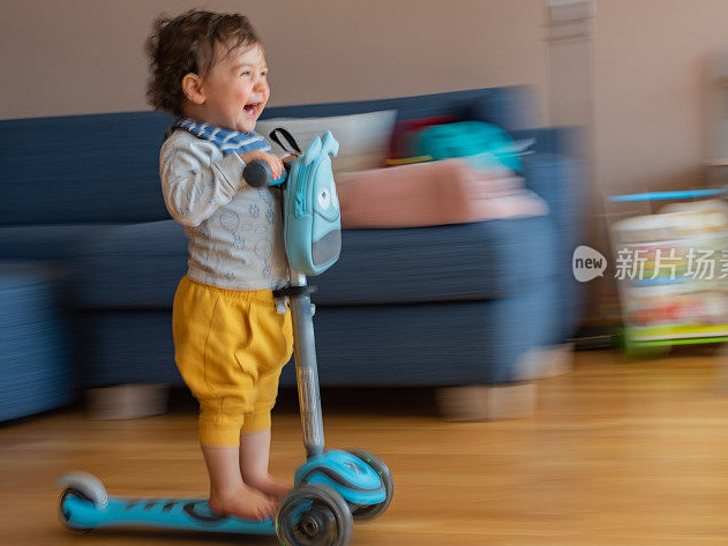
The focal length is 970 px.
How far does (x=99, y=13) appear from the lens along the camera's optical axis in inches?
143

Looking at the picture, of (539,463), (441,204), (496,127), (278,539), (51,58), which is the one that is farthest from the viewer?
(51,58)

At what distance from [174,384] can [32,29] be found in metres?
2.09

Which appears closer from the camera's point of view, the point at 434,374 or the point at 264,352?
the point at 264,352

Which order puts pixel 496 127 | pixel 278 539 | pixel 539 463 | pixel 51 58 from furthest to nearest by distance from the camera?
1. pixel 51 58
2. pixel 496 127
3. pixel 539 463
4. pixel 278 539

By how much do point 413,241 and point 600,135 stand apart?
1425mm

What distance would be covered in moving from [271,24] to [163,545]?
7.95 ft

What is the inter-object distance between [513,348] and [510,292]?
0.41ft

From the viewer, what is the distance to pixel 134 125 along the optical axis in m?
3.07

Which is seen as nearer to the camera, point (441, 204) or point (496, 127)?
point (441, 204)

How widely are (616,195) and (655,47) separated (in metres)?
0.50

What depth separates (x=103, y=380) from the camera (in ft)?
7.38

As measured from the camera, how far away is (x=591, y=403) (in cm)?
217

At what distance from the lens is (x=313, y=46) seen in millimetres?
3426

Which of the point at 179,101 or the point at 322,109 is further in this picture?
the point at 322,109

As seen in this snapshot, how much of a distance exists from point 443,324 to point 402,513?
2.10 feet

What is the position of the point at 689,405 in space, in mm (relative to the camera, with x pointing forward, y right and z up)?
(2101, 706, -288)

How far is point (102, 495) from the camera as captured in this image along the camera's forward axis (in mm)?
1451

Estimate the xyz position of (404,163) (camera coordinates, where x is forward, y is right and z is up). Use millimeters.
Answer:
(2495, 104, 283)

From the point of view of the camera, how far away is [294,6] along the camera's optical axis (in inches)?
135

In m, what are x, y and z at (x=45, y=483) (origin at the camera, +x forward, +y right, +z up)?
(1.76, -0.58, -0.38)

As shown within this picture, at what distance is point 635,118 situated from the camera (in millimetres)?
3199

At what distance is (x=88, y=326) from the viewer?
7.42 ft
